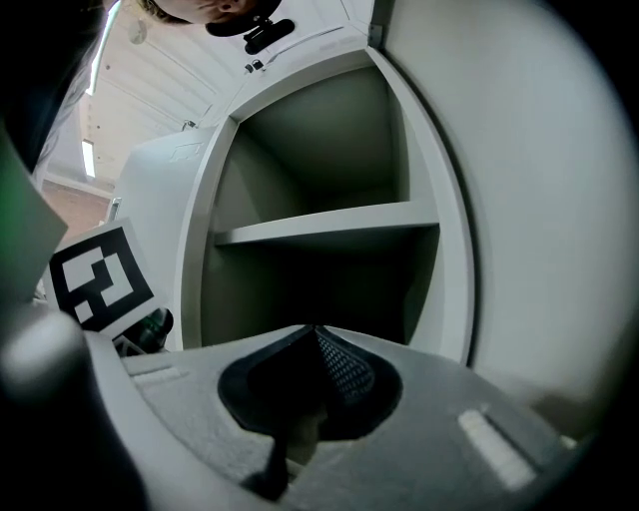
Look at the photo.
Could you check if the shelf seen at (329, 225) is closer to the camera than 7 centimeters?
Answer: No.
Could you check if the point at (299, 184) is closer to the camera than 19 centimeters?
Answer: No.
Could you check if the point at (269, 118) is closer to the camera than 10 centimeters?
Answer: No.
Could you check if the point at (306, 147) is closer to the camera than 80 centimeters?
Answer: Yes.
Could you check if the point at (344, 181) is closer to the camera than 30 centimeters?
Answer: No.
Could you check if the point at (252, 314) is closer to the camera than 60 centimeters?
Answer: Yes.
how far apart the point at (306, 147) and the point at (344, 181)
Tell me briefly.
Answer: Roughly 17.9 centimeters in a straight line.
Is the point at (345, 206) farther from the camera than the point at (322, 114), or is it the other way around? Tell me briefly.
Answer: The farther one is the point at (345, 206).
